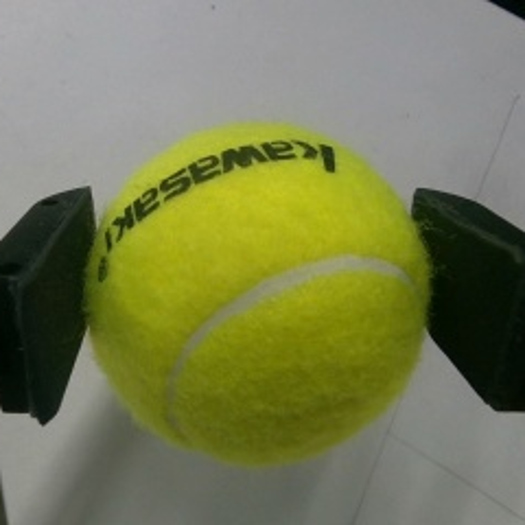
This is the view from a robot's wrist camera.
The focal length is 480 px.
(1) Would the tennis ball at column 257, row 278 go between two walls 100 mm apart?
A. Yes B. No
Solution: A.
